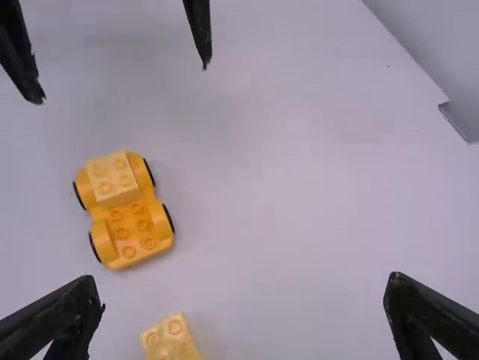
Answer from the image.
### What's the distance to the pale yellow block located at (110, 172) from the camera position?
22.6 cm

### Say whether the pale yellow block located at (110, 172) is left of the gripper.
Yes

